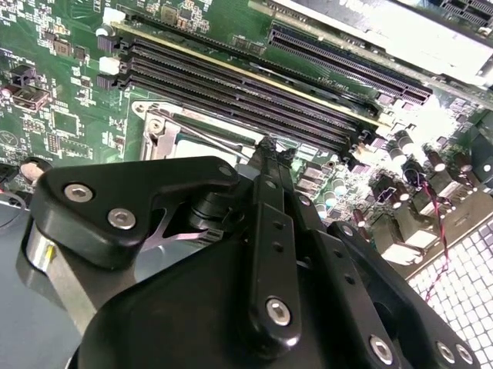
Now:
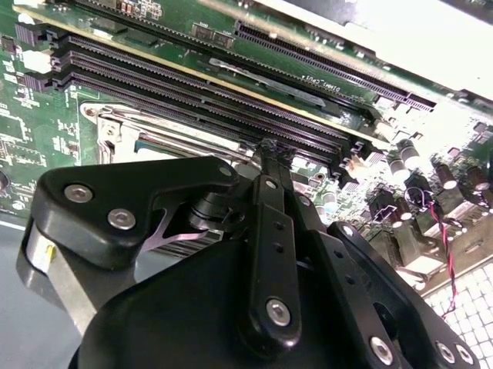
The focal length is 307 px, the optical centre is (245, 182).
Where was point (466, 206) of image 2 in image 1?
[454, 185]
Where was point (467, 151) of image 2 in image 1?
[452, 139]
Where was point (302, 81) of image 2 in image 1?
[318, 81]
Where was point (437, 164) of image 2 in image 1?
[428, 151]
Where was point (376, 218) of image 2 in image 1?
[379, 200]
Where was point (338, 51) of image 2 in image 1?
[361, 48]
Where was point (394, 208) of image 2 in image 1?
[394, 190]
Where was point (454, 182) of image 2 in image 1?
[443, 165]
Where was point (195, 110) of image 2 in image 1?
[229, 106]
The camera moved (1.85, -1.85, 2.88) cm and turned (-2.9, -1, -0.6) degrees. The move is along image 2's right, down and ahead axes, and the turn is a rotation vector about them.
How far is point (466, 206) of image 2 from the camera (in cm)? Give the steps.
Match in image 1: (454, 185)
Lens distortion: small
Corrected for the turn = (454, 185) rotated by (2.9, 1, 0.6) degrees = (462, 172)
Disparity in y = 172 - 206 = -34 px
Pixels from centre = 172 - 182 = -10 px
Depth = (focal length · move down - pixels from centre · move ahead) / disparity = (307 · (-1.85) - (-10) · 2.88) / (-34) = (-567.95 - (-28.8)) / (-34) = -539.15 / (-34) = 15.9 cm
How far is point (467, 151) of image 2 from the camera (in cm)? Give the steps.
Match in image 1: (452, 139)
Lens distortion: small
Corrected for the turn = (452, 139) rotated by (2.9, 1, 0.6) degrees = (462, 125)
Disparity in y = 125 - 151 = -26 px
Pixels from centre = 125 - 182 = -57 px
Depth = (focal length · move down - pixels from centre · move ahead) / disparity = (307 · (-1.85) - (-57) · 2.88) / (-26) = (-567.95 - (-164.16)) / (-26) = -403.79 / (-26) = 15.5 cm
